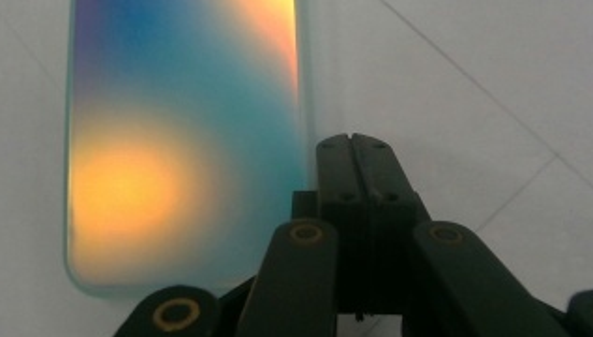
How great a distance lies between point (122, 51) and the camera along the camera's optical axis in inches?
4.41

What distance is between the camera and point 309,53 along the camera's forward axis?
0.119 m

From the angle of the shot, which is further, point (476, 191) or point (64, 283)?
point (64, 283)

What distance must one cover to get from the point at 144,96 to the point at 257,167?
0.037 m

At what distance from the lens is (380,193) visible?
0.076m

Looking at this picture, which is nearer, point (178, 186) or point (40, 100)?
point (178, 186)

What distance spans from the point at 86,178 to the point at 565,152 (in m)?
0.132

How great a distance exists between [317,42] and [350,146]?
3.9 centimetres

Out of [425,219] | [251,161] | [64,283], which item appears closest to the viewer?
[425,219]

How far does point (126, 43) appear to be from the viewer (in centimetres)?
11.2

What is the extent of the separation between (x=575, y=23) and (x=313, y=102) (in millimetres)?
74

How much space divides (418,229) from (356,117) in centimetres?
5.0

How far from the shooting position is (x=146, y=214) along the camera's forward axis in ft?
0.339

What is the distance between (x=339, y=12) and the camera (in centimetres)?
11.8

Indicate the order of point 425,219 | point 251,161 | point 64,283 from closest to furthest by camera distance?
point 425,219 → point 251,161 → point 64,283

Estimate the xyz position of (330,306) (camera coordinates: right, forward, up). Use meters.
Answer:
(0.005, 0.055, -0.018)

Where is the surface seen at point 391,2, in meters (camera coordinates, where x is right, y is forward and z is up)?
(0.028, 0.115, 0.048)

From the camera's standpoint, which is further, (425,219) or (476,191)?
(476,191)

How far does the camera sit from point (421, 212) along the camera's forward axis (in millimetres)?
79

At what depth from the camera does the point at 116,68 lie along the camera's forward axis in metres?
0.113

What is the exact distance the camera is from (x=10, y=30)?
0.471 ft

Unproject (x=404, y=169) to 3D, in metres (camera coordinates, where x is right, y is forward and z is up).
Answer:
(0.030, 0.111, 0.000)
